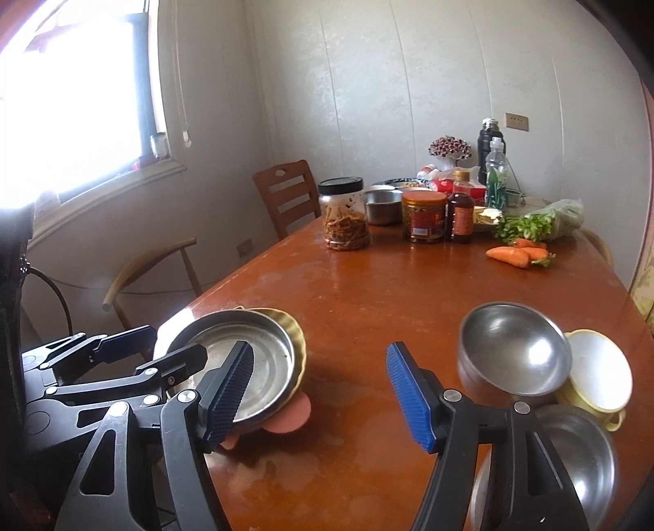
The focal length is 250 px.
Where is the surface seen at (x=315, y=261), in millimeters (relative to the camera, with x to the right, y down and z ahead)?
(-14, -35, 491)

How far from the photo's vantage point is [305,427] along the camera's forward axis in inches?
7.94

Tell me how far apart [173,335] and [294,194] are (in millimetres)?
1105

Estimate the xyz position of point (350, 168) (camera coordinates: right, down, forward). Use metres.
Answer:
(0.154, -0.602, 1.275)

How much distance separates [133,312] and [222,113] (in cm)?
105.9

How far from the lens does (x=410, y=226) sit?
1.637 feet

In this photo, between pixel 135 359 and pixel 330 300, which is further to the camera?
pixel 135 359

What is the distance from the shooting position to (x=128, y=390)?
85mm

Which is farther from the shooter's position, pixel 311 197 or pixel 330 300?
pixel 311 197

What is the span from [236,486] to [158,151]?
47.13 inches

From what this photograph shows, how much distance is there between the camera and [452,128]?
0.913 m

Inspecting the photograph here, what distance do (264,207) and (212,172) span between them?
0.441 meters

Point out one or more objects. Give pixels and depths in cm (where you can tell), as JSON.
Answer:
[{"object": "sauce bottle", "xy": [462, 208], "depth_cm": 43.8}, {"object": "brown wooden table", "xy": [368, 294], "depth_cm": 37.1}, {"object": "steel bowl", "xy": [515, 351], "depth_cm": 18.8}, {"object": "cream cup", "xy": [596, 375]}]

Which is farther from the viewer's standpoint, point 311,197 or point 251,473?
point 311,197

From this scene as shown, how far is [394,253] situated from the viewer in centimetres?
47.8

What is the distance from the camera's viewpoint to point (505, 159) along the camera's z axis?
1.633ft

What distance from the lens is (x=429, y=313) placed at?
1.022ft

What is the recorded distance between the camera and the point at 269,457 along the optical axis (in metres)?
0.177
